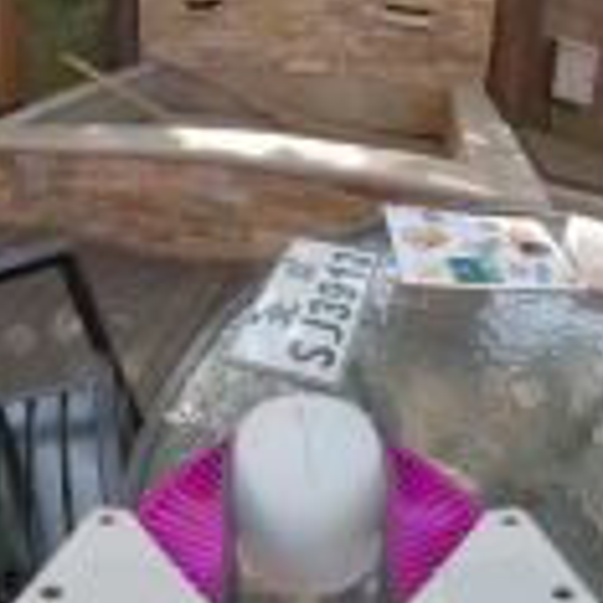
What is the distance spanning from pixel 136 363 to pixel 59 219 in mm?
927

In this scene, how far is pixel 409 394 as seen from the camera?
0.309 m

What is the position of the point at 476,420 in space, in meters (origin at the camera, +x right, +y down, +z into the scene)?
(0.121, 0.083, 0.290)

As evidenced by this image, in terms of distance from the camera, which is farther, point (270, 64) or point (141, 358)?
point (270, 64)

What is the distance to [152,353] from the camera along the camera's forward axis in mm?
1379

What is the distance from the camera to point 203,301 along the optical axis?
157.7 cm

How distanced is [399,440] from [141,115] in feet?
10.441

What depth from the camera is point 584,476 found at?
245 mm

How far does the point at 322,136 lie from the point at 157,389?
7.182 ft

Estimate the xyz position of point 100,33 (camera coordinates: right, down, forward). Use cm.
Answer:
(-154.7, -202.6, 274.0)

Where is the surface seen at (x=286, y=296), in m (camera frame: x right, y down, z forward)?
(-0.013, -0.004, 0.389)

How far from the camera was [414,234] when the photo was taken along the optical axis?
18.97 inches

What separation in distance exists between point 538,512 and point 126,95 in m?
2.928

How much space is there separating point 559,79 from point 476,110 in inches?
42.02

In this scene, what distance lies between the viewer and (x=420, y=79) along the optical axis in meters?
2.727

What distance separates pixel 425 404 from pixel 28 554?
53.0cm

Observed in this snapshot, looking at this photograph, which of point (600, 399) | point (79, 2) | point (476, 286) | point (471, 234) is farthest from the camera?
point (79, 2)

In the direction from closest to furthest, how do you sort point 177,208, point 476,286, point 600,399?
point 600,399, point 476,286, point 177,208

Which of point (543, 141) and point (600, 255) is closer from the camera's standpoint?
point (600, 255)

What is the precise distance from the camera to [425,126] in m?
2.897

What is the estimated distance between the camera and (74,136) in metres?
1.617

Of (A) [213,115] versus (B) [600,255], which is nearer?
(B) [600,255]

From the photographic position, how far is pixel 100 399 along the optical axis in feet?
2.120
